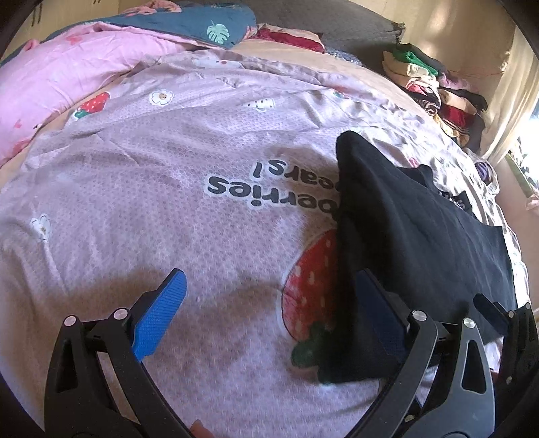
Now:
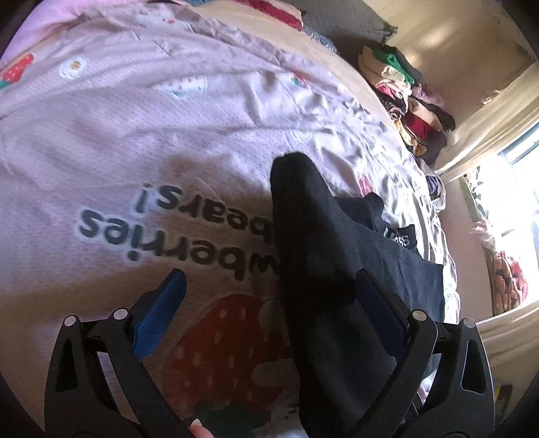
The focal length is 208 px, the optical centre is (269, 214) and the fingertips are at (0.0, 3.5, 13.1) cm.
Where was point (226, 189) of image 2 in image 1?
[313, 164]
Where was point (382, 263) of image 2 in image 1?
[441, 212]
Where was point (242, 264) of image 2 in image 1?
[335, 210]
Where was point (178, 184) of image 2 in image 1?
[281, 159]
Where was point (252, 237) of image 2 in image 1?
[338, 193]
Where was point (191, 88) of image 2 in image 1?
[264, 106]
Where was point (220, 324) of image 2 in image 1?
[327, 250]
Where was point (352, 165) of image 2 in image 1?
[400, 148]
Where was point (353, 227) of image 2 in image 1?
[409, 181]
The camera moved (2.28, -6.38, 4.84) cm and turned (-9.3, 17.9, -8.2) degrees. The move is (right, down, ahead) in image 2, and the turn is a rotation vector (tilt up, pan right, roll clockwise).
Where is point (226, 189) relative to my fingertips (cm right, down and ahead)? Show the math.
Match in image 1: (313, 164)
Lens distortion: small
Without the rotation = (313, 164) rotated by (9.3, -17.9, 8.2) degrees = (257, 130)
Disparity in y = 130 − 189 = -59 px
Pixels from centre = 130 − 214 = -84 px
Depth = (focal length × move down − pixels from centre × move ahead) / disparity = (208 × (-6.38) − (-84) × 4.84) / (-59) = (-1327.04 − (-406.56)) / (-59) = -920.48 / (-59) = 15.6 cm
Right of the camera = (x − centre x) × depth / focal length = (226 − 269) × 15.6 / 208 = -3.2 cm
Down from the camera = (y − centre y) × depth / focal length = (189 − 214) × 15.6 / 208 = -1.9 cm
Offset = (right, down, depth) − fingertips = (-3.2, -1.9, 15.6) − (0.0, 3.5, 13.1) = (-3.2, -5.4, 2.5) cm
Between the fingers? no
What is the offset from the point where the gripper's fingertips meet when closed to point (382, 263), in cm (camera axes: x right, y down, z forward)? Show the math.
Match in image 1: (441, 212)
Lens distortion: noticeable, but triangulation still works here
Without the rotation = (441, 212) rotated by (9.3, -17.9, 8.2) degrees = (353, 198)
Disparity in y = 198 − 263 = -65 px
Pixels from centre = 198 − 214 = -16 px
Depth = (focal length × move down − pixels from centre × move ahead) / disparity = (208 × (-6.38) − (-16) × 4.84) / (-65) = (-1327.04 − (-77.44)) / (-65) = -1249.6 / (-65) = 19.2 cm
Right of the camera ≈ 11.9 cm
Down from the camera ≈ 5.1 cm
Offset = (right, down, depth) − fingertips = (11.9, 5.1, 19.2) − (0.0, 3.5, 13.1) = (11.9, 1.6, 6.1) cm
Between the fingers? no
